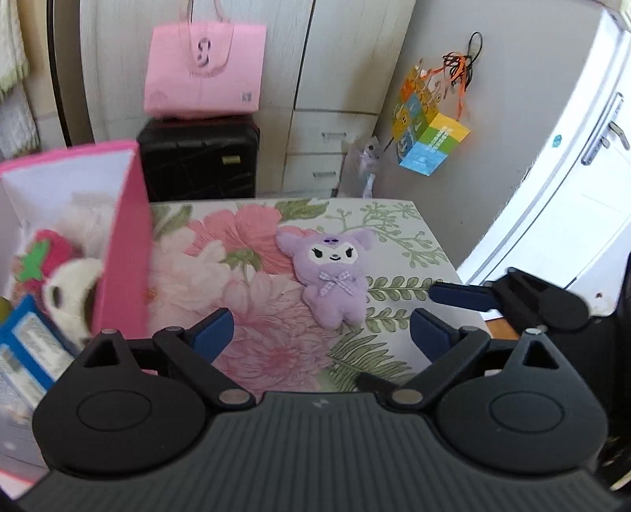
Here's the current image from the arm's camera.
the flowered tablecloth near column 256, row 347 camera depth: 24.6 cm
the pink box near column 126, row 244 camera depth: 19.3 cm
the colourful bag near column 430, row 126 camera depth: 62.9 cm
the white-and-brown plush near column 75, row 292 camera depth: 15.5 cm
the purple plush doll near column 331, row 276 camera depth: 27.6 cm
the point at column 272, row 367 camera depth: 23.7 cm
